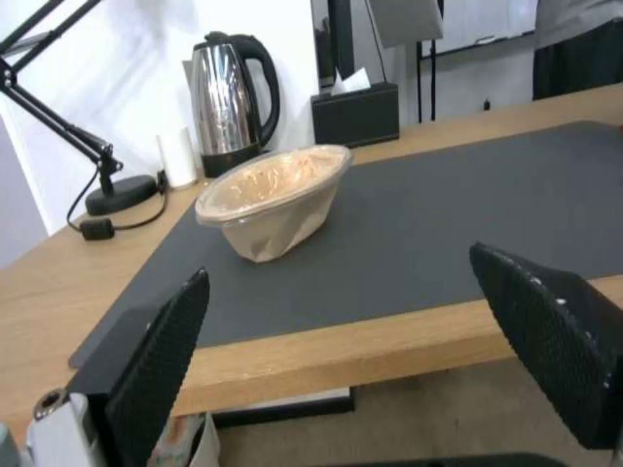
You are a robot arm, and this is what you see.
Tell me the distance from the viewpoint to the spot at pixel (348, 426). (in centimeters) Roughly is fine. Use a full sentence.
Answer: The camera sees the spot at pixel (348, 426) at a depth of 121 centimeters.
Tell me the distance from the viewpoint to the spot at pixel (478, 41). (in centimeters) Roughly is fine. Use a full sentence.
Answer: The camera sees the spot at pixel (478, 41) at a depth of 250 centimeters.
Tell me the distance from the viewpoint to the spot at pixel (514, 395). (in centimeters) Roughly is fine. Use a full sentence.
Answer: The camera sees the spot at pixel (514, 395) at a depth of 122 centimeters.
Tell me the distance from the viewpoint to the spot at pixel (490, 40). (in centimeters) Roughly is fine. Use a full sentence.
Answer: The camera sees the spot at pixel (490, 40) at a depth of 248 centimeters.
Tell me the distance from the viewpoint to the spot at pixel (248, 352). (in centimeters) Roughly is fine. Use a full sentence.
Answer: The camera sees the spot at pixel (248, 352) at a depth of 25 centimeters.
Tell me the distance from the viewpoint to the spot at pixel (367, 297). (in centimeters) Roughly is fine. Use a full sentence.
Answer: The camera sees the spot at pixel (367, 297) at a depth of 28 centimeters.
